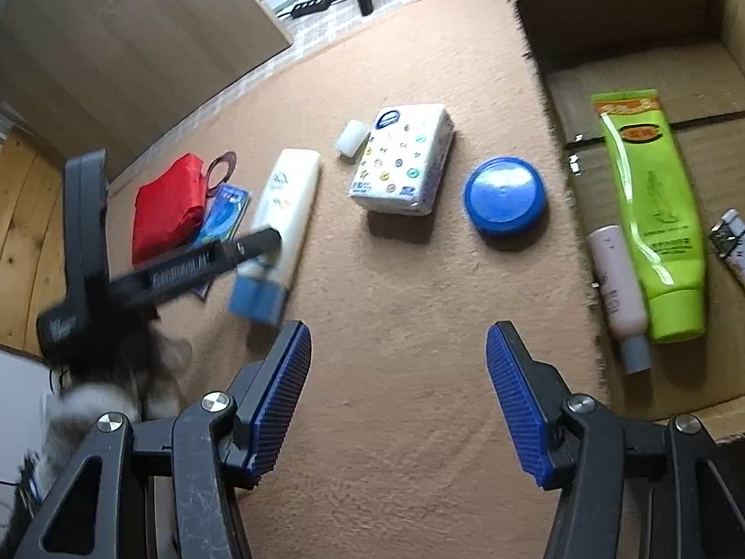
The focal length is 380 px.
Going by the picture, should the blue round lid be shifted left or right to make it more off-centre?
Right.

Suppose the blue round lid and the small white cap @ (350, 139) trade spots. Would the blue round lid then be the one farther left in the image?
Yes.

If you cropped inward from the left edge of this photo, which would be cut off first, the small white cap @ (350, 139) or the green tube?
The small white cap.

If a marble started at the pink bottle @ (617, 284) and rolled straight toward the left edge of the photo, would it cross the photo's centre line?
Yes.

As a shutter curtain closes across the frame starting from the left, which is hidden last, the pink bottle @ (617, 284) or the tissue pack?
The pink bottle.

If a sonar at the camera pinged, whose echo would come back first, the pink bottle @ (617, 284) or the small white cap @ (350, 139)?
The pink bottle.

